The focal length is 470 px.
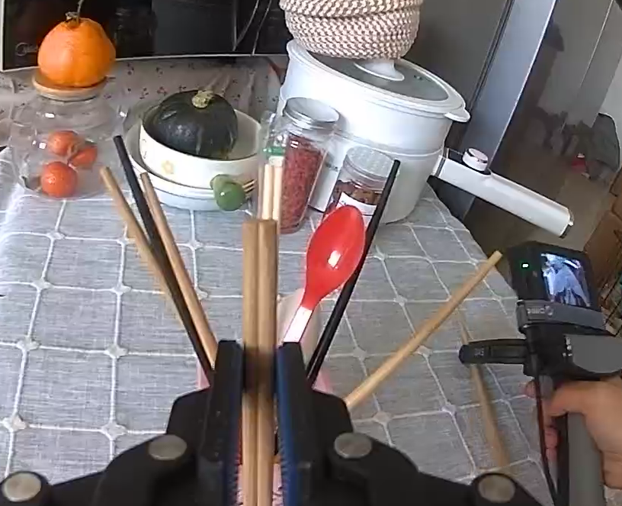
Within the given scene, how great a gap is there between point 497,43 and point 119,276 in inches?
24.67

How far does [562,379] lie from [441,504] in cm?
28.9

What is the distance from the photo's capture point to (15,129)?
41.2cm

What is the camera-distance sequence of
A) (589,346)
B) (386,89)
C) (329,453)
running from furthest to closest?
(386,89) > (589,346) > (329,453)

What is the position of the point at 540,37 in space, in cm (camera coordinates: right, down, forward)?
(34.9, -31.2, 58.5)

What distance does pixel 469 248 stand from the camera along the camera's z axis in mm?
629

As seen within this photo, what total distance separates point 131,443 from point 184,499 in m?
0.262

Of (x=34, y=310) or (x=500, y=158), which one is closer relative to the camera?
(x=34, y=310)

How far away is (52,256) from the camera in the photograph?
0.399 m

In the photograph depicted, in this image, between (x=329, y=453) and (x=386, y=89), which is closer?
(x=329, y=453)

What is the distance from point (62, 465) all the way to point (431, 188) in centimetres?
72.0

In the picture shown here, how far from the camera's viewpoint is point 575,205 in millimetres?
1946

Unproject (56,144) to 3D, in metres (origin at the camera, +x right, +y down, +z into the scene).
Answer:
(-0.279, -0.120, 0.455)

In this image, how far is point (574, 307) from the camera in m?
0.330

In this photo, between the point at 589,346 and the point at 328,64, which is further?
the point at 328,64

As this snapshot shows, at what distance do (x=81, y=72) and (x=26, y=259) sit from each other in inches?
7.49

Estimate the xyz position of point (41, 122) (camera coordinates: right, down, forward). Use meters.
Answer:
(-0.277, -0.136, 0.416)

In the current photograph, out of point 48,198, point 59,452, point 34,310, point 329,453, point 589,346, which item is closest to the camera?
point 329,453

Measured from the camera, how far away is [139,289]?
15.93 inches

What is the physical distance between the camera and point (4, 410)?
27.0 centimetres

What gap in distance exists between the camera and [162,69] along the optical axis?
607mm

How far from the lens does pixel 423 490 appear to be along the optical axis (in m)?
0.069

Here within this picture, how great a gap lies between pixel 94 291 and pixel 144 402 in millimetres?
121
